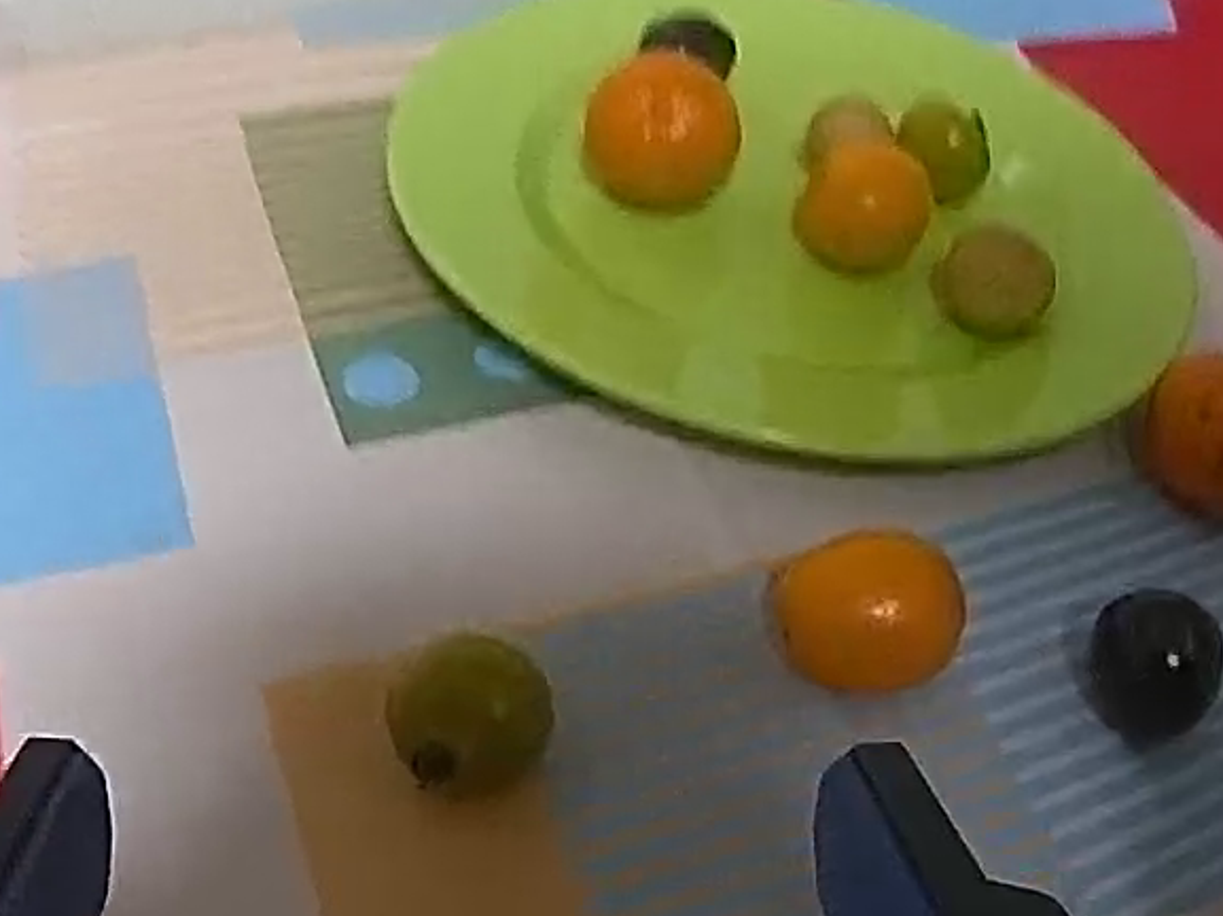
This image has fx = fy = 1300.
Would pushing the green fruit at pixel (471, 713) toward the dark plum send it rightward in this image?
yes
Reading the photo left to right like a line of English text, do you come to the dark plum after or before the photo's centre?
after
